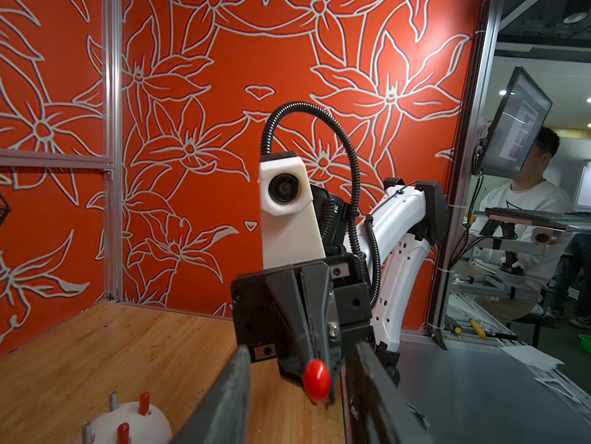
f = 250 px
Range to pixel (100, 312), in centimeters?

72 centimeters

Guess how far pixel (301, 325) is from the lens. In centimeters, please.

13 centimeters

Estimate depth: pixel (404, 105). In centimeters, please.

68 centimeters

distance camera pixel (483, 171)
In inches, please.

22 inches

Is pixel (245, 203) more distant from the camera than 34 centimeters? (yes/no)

yes

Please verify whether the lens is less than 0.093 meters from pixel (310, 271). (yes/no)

no

